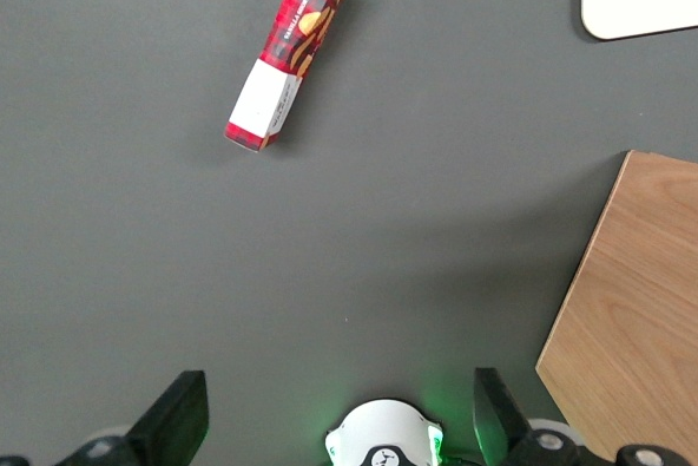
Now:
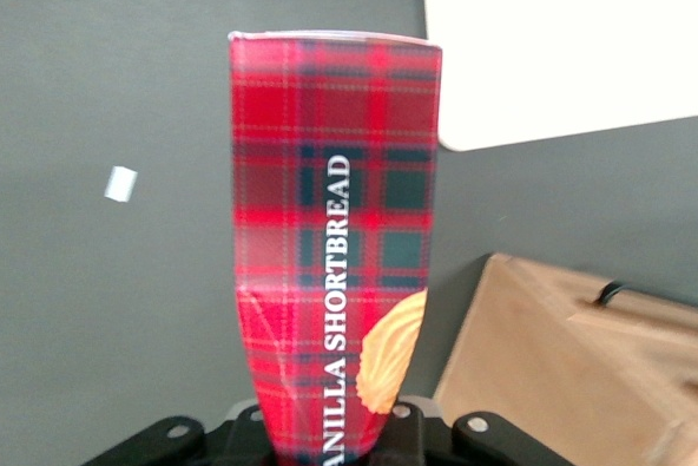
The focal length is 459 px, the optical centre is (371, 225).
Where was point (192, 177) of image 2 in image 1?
[357, 60]
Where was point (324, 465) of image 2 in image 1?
moved
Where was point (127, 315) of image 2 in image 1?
[290, 191]
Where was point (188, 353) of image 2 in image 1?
[337, 232]
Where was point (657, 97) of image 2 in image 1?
out of view
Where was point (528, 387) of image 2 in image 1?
[685, 246]
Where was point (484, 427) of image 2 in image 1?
on the gripper
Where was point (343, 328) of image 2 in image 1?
out of view
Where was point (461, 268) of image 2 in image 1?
[597, 164]
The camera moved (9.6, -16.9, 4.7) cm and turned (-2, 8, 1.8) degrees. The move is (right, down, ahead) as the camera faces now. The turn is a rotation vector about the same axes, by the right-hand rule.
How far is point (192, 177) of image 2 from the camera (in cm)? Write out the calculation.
Match in image 1: (357, 60)
Lens distortion: small
Without the rotation = (357, 60) rotated by (2, -8, -1.8) degrees = (286, 41)
Parallax in y = 41 - 177 = -136 px
Pixels from centre = 41 - 225 = -184 px
Depth = (focal length · move down - pixels from centre · move ahead) / parallax = (459 · (-16.9) - (-184) · 4.7) / (-136) = (-7757.1 - (-864.8)) / (-136) = -6892.3 / (-136) = 50.7 cm
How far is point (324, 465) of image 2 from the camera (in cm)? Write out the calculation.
Match in image 1: it moved, so can't triangulate
Estimated depth ≈ 10.0 cm
